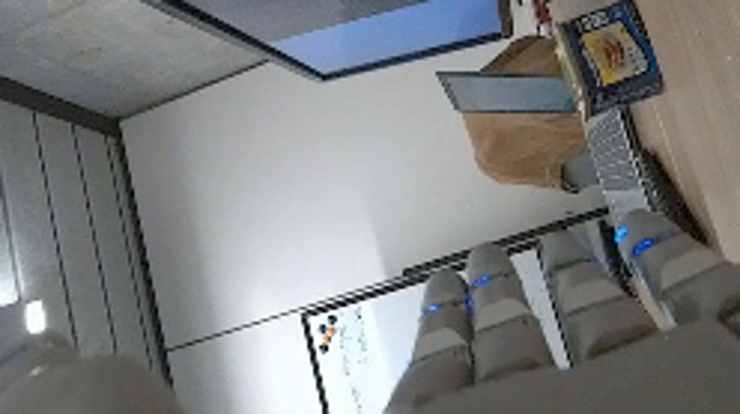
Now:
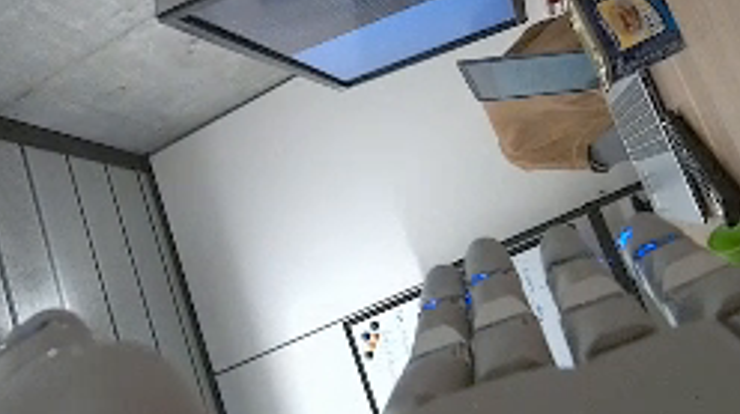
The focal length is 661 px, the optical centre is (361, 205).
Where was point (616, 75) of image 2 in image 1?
[595, 109]
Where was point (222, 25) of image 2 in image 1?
[201, 6]
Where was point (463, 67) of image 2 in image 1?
[443, 76]
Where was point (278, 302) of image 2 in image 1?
[238, 285]
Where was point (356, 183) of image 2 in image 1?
[328, 173]
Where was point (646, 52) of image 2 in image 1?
[626, 90]
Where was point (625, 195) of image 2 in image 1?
[591, 218]
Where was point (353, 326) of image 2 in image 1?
[310, 317]
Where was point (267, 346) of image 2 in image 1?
[221, 328]
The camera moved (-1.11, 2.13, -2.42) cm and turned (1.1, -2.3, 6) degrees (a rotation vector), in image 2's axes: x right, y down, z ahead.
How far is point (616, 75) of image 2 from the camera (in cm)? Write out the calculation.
In image 1: (595, 109)
Lens distortion: small, but non-square pixels can throw off triangulation
Depth ≈ 67.0 cm
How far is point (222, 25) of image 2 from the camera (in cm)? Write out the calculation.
In image 1: (201, 6)
Lens distortion: small, but non-square pixels can throw off triangulation
Depth ≈ 76.7 cm
